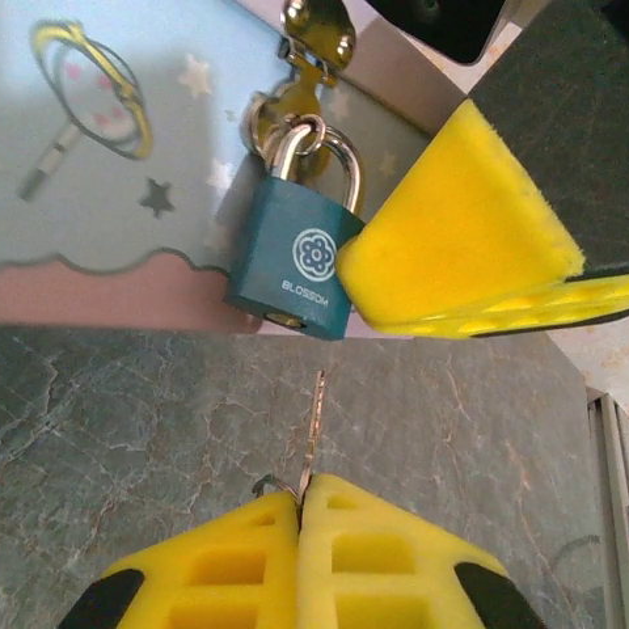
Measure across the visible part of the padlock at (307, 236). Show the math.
Physical size ≈ 3.8 cm
Endpoints: (281, 323), (340, 133)
Size in pixels = √((340 - 281)² + (323 - 133)²) = 199 px
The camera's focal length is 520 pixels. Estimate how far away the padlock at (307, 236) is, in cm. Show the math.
Depth = focal length × physical size / size in pixels = 520 × 3.8 / 199 = 9.9 cm
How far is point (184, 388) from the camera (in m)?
0.197
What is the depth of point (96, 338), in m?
0.183
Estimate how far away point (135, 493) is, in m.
0.159
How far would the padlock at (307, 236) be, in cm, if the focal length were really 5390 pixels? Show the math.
Depth = focal length × physical size / size in pixels = 5390 × 3.8 / 199 = 102.9 cm
